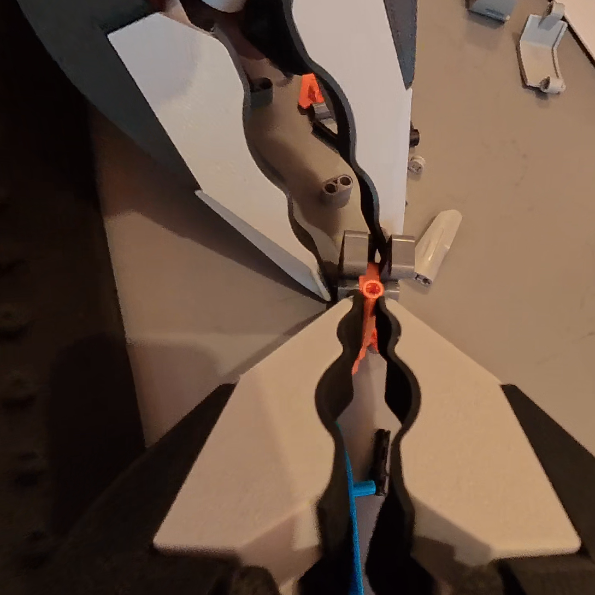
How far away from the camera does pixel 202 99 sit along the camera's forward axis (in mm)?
131

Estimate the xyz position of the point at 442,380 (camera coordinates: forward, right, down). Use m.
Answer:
(0.091, 0.032, 0.018)

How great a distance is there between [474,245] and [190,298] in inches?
5.02

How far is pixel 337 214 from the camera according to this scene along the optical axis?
200 millimetres

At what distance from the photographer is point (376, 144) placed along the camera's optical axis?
0.466 ft

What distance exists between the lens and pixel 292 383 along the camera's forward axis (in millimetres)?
94

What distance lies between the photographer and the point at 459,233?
20.2 centimetres

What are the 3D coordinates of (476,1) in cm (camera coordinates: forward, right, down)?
(24.8, 10.1, -16.1)

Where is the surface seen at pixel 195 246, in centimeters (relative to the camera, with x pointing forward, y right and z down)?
(18.7, -3.8, -1.9)

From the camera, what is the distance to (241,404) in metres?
0.090

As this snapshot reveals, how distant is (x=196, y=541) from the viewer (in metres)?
0.064

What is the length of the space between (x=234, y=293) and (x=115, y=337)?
0.045m

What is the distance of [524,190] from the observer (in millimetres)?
215

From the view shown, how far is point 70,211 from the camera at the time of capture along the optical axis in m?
0.171
